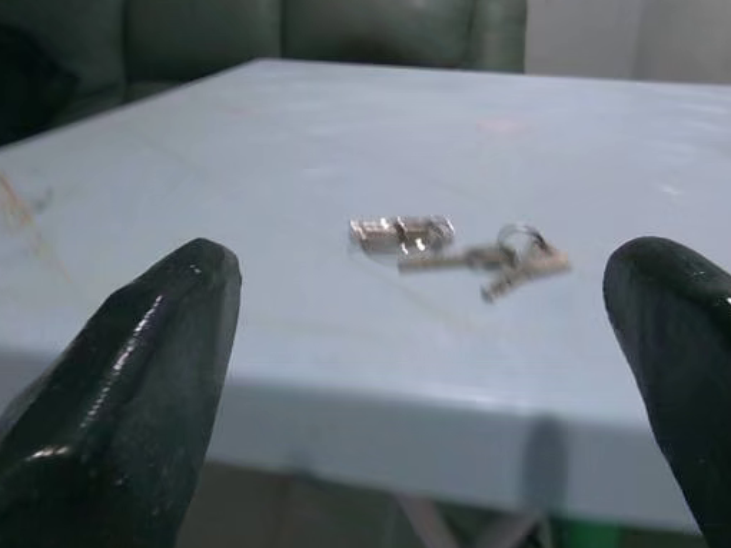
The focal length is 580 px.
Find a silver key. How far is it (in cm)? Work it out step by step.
Pixel: (491, 258)
Opposite edges: (402, 259), (516, 257)
Apparent size = sqrt((516 - 402)^2 + (259 - 257)^2) = 114 px
Physical size ≈ 5.2 cm
Distance = focal length * physical size / apparent size = 580 * 5.2 / 114 = 26.5 cm
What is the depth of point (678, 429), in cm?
8.1
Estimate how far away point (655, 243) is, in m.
0.095
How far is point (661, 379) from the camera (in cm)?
8.5
